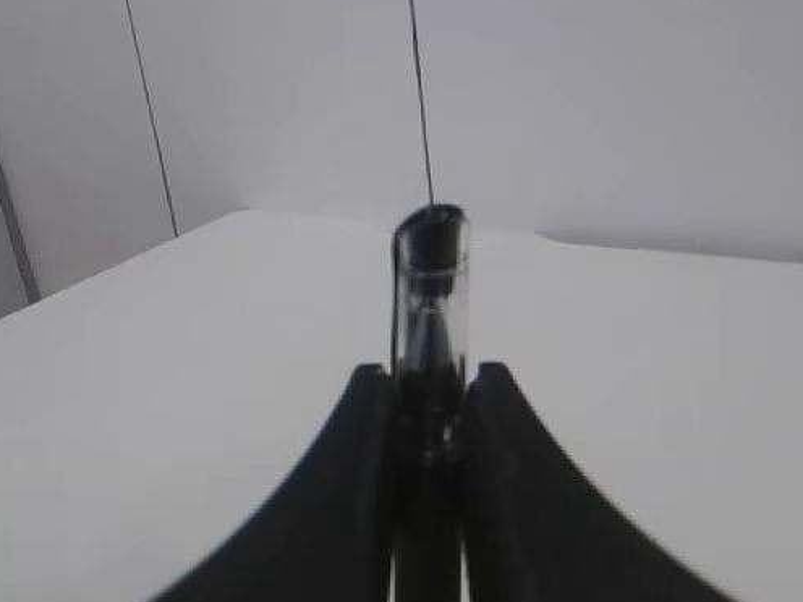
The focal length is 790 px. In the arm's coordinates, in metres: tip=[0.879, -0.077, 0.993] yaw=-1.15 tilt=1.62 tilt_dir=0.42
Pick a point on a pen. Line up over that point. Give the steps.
Pen: at (431, 347)
Where the gripper would land: (426, 386)
Gap right in the image ≈ 0.001 m
Gap up in the image ≈ -0.009 m (measured in the arm's xy plane; from this camera angle, the point appears above the landing spot)
Image right, in the arm's axes = (cos(yaw), sin(yaw)) = (cos(-1.15), sin(-1.15)) = (0.408, -0.913)
Image up, in the arm's axes = (-sin(yaw), cos(yaw)) = (0.913, 0.408)
Move = gap right × image right + gap up × image up = 0.001 × (0.408, -0.913) + (-0.009) × (0.913, 0.408) = (-0.008, -0.005) m
Goal = tip + move = (0.879, -0.077) + (-0.008, -0.005) = (0.871, -0.082) m
Distance to move = √((-0.008)² + (-0.005)²) = 0.009 m
Lined up before the move (within 0.02 m)? 0.009 < 0.02, so yes
